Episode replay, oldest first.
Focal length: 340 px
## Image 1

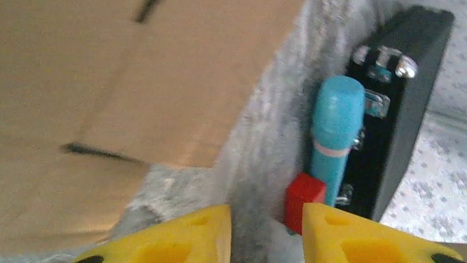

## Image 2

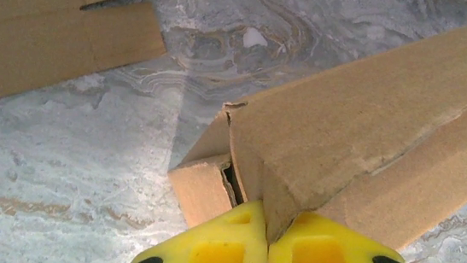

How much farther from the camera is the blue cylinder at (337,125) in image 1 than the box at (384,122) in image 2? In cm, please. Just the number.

19.7

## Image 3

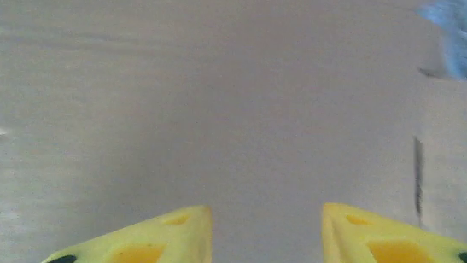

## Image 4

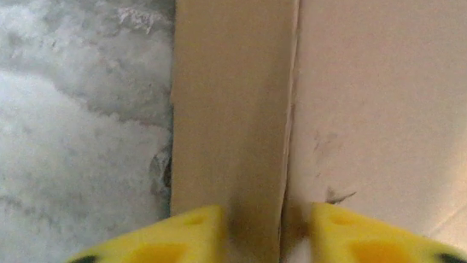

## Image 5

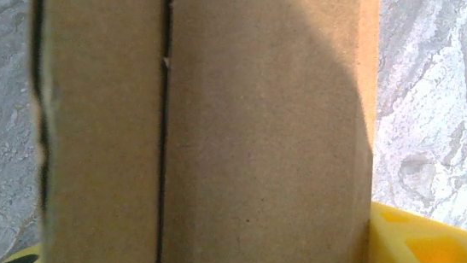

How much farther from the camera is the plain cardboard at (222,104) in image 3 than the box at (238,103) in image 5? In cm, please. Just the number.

14.8

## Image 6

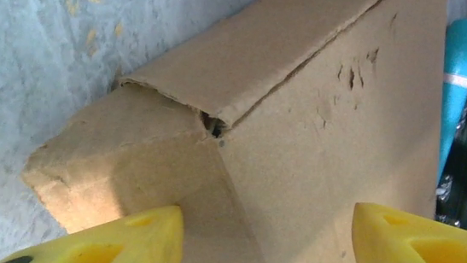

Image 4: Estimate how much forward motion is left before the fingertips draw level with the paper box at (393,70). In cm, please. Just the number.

4.2

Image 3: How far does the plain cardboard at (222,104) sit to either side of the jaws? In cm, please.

left by 2.7

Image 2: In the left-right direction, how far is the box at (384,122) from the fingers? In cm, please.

right by 3.5

